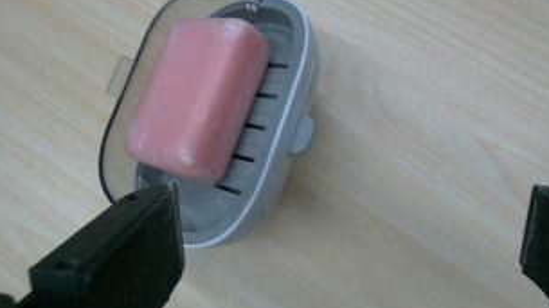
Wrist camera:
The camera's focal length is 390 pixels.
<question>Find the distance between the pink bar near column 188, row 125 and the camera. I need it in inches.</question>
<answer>6.8 in.</answer>
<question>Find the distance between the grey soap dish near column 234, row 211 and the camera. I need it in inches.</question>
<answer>6.7 in.</answer>
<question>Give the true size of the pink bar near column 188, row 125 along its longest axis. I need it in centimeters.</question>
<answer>7.5 cm.</answer>
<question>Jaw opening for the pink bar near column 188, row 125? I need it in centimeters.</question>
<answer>4.9 cm.</answer>
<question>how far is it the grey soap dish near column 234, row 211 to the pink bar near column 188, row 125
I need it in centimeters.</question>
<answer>4.4 cm.</answer>
